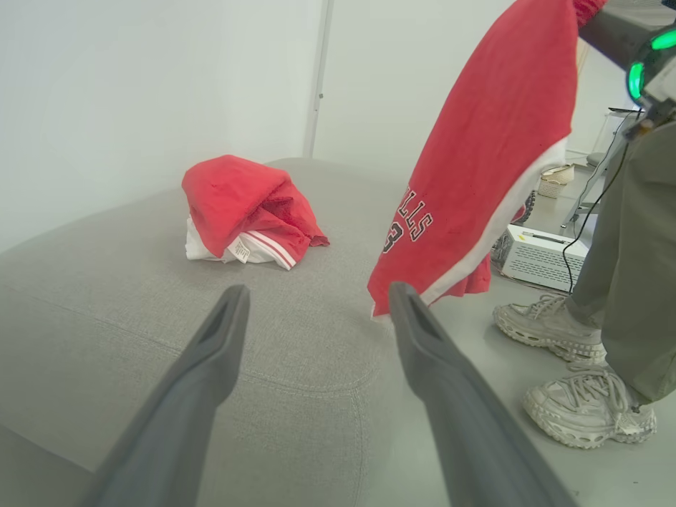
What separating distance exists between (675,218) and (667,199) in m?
0.034

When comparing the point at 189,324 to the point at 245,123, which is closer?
the point at 189,324

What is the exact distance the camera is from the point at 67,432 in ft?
1.281

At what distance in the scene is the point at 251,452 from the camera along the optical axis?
0.319 m

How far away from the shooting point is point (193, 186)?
0.409m

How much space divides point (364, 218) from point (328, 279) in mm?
272

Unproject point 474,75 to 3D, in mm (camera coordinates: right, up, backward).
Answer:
(98, 127, -254)

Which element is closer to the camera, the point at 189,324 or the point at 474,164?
the point at 474,164

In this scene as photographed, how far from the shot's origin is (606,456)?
2.249ft

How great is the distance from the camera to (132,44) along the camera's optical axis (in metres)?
0.700

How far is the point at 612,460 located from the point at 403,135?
1482 millimetres

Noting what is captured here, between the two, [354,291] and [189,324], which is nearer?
[189,324]

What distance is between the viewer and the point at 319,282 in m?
0.450

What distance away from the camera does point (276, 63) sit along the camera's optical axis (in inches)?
52.13

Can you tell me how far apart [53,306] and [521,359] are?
1.032 m

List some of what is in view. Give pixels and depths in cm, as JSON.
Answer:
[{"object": "white box", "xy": [539, 256], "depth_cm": 133.3}]

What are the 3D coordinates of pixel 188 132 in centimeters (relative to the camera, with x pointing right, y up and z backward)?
(-40.6, 33.4, -95.2)

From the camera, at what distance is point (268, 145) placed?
145.4 cm
